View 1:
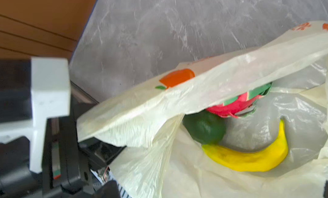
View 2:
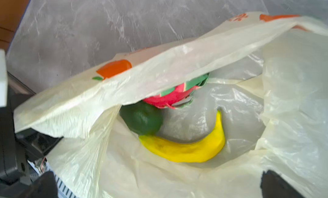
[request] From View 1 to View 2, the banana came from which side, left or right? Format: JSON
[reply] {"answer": "right"}
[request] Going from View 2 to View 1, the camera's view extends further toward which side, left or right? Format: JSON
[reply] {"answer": "left"}
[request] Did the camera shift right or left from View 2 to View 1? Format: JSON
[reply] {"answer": "left"}
